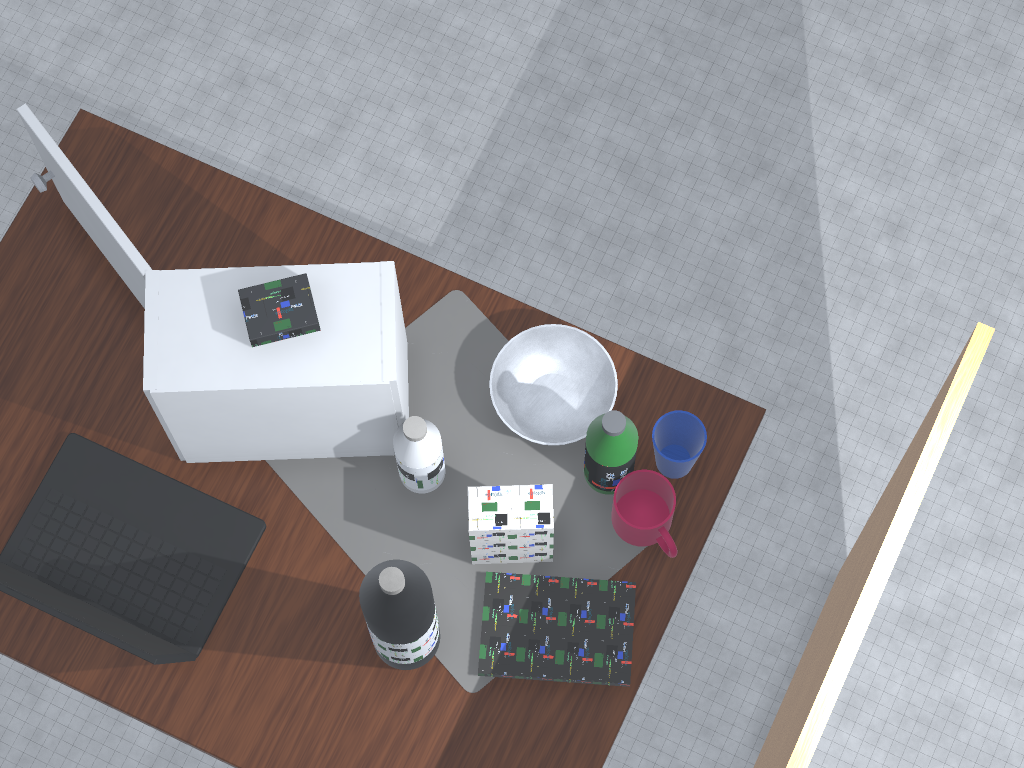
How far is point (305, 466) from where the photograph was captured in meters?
2.832

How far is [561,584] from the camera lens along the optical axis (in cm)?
275.8

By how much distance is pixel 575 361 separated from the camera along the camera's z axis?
2.862m

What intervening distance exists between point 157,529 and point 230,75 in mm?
1193

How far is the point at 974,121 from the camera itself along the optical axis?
12.097 ft

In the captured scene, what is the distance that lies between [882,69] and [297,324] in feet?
5.102

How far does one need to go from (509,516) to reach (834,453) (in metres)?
1.014

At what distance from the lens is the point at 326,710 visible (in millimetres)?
2726

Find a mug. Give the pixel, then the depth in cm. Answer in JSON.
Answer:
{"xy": [645, 510], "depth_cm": 280.3}

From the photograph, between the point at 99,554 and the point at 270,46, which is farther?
the point at 270,46

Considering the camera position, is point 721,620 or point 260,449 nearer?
point 260,449

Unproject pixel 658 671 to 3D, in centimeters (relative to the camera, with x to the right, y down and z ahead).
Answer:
(23.4, 46.0, 337.3)

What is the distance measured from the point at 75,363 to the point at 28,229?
21.5cm

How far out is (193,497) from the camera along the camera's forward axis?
280.9cm

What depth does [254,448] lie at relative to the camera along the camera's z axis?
9.140 feet

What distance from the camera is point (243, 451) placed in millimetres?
2797

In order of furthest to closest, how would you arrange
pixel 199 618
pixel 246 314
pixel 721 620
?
pixel 721 620
pixel 199 618
pixel 246 314

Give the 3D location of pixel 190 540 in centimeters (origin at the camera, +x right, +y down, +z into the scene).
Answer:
(-42.5, 20.7, 279.0)
